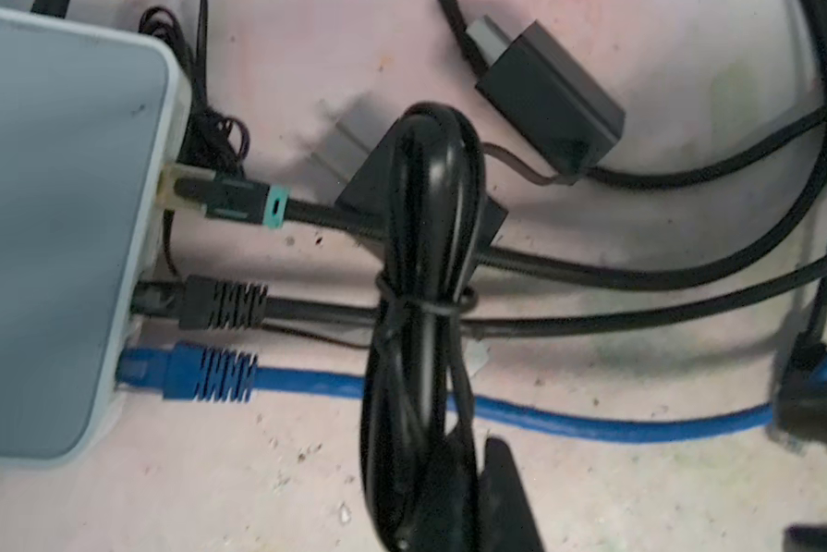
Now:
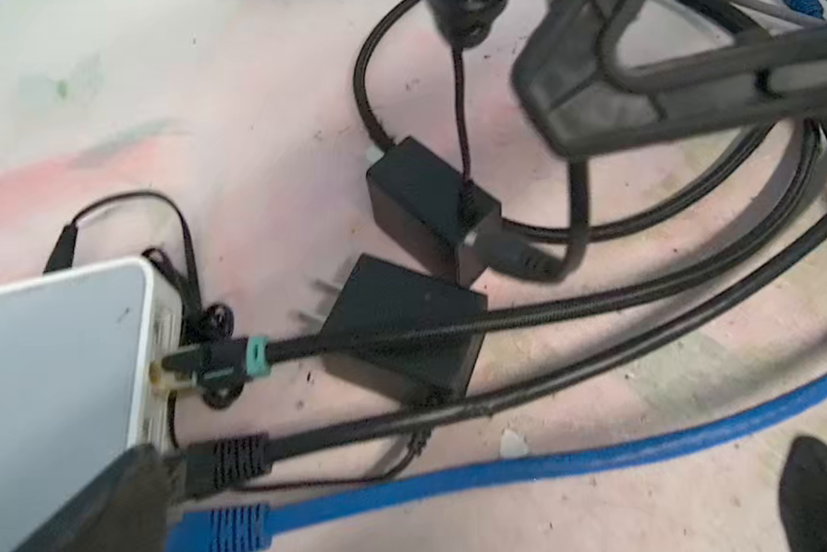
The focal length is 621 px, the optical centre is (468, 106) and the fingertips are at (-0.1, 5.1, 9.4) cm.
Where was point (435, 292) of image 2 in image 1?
[468, 199]
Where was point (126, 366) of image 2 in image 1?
[134, 177]
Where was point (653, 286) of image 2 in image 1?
[656, 277]
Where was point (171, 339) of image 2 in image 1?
[177, 142]
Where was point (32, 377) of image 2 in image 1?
[19, 142]
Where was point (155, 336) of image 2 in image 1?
[167, 143]
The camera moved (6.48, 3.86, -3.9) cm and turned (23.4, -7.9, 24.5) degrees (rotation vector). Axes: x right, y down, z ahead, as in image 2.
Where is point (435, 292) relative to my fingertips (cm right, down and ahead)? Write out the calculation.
In image 1: (468, 199)
Lens distortion: small
Without the rotation = (468, 199) rotated by (-23.4, 7.9, -24.5) degrees = (666, 457)
Parallax in x = 666 - 435 = 231 px
Pixels from centre = 666 - 468 = 198 px
Depth = (focal length × move right - pixels from centre × move ahead) / parallax = (621 × 6.48 - 198 × (-3.9)) / 231 = (4024.08 - (-772.2)) / 231 = 4796.28 / 231 = 20.8 cm
Right of the camera ≈ -1.1 cm
Down from the camera ≈ 5.8 cm
From the fingertips = (right, down, depth) - fingertips = (-1.1, 5.8, 20.8) - (-0.1, 5.1, 9.4) = (-1.0, 0.7, 11.4) cm
Between the fingers? no
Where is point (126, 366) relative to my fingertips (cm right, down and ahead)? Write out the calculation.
In image 1: (134, 177)
Lens distortion: small
Without the rotation = (134, 177) rotated by (-23.4, 7.9, -24.5) degrees = (308, 583)
Parallax in y = 583 - 366 = 217 px
Pixels from centre = 583 - 106 = 477 px
Depth = (focal length × move down - pixels from centre × move ahead) / parallax = (621 × 3.86 - 477 × (-3.9)) / 217 = (2397.06 - (-1860.3)) / 217 = 4257.36 / 217 = 19.6 cm
Right of the camera ≈ -10.8 cm
Down from the camera ≈ 7.6 cm
From the fingertips = (right, down, depth) - fingertips = (-10.8, 7.6, 19.6) - (-0.1, 5.1, 9.4) = (-10.7, 2.5, 10.2) cm
Between the fingers? no
